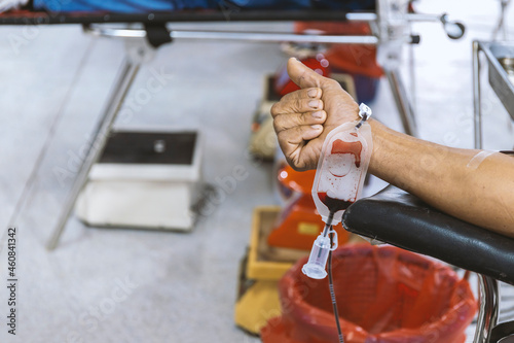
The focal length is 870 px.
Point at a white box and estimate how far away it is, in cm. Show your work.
Pixel: (144, 180)
Edges: (76, 213), (200, 151)
Size in pixels = sqrt((200 - 76)^2 + (213 - 151)^2) = 139 px
True size: about 39.9 cm
Depth = focal length * true size / size in pixels = 870 * 39.9 / 139 = 249.7 cm
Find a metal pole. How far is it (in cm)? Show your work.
Pixel: (236, 36)
Edges: (84, 30), (376, 40)
Size in pixels = sqrt((376 - 84)^2 + (40 - 30)^2) = 292 px
True size: about 73.4 cm
Depth = focal length * true size / size in pixels = 870 * 73.4 / 292 = 218.7 cm
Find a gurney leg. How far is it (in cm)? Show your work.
Pixel: (98, 141)
Edges: (50, 248), (133, 63)
Size in pixels = sqrt((133 - 50)^2 + (248 - 63)^2) = 203 px
True size: about 53.3 cm
Depth = focal length * true size / size in pixels = 870 * 53.3 / 203 = 228.4 cm
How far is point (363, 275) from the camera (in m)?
2.002
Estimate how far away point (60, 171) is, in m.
2.741
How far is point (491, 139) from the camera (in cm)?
291.7
